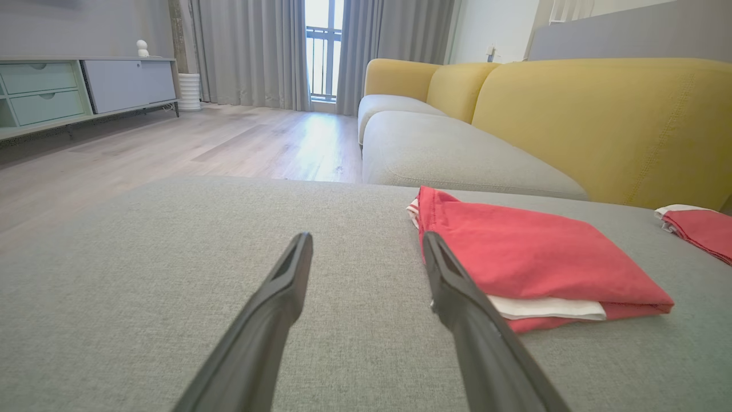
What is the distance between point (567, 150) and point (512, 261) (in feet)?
2.714

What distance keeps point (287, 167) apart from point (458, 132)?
986mm

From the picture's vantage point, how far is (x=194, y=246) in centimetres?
27.2

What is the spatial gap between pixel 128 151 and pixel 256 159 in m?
0.742

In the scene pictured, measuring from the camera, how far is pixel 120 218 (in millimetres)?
318

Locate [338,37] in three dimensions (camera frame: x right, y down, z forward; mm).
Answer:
(-328, -2213, 3380)

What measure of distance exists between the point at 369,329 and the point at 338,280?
0.055 m

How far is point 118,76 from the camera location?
1.819 m

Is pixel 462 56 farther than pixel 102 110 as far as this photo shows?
Yes

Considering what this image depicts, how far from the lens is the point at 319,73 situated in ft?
11.763

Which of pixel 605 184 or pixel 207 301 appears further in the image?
pixel 605 184

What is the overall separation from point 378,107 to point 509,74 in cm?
76.5

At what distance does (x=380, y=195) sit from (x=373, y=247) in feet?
0.481

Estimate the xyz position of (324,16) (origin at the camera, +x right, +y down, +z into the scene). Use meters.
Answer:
(-0.494, -2.426, 3.299)

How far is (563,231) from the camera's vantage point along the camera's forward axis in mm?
281

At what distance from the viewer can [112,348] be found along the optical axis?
0.176 meters

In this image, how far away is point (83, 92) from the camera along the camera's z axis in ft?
5.196

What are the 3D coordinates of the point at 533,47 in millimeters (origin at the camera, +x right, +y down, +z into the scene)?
(987, -1006, 1599)

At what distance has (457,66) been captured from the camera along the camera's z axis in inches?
80.82

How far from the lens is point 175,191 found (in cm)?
39.1

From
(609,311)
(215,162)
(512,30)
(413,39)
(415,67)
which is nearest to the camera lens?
(609,311)

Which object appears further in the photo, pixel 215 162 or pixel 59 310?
pixel 215 162

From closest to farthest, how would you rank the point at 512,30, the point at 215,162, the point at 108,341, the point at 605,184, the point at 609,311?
the point at 108,341, the point at 609,311, the point at 605,184, the point at 215,162, the point at 512,30
